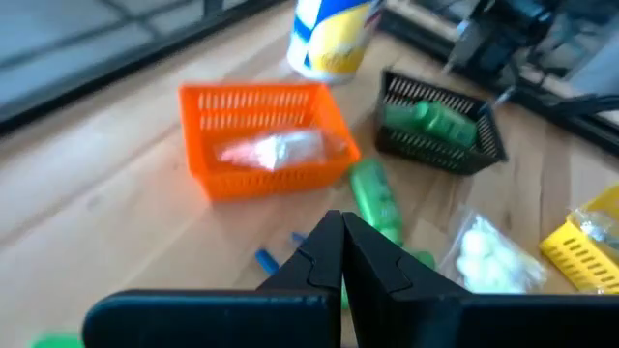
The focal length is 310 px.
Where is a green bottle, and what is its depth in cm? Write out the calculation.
Location: (368, 180)
Edge pixels: (361, 211), (393, 199)
Apparent span = sqrt((393 - 361)^2 + (211 - 199)^2) = 34 px
Physical span: about 3.4 cm
Distance = focal length * physical span / apparent span = 310 * 3.4 / 34 = 31.0 cm
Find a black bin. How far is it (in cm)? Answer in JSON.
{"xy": [404, 91], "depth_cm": 41.5}
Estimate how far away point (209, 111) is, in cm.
31.8
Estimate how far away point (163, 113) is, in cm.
34.0
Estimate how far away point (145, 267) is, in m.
0.241
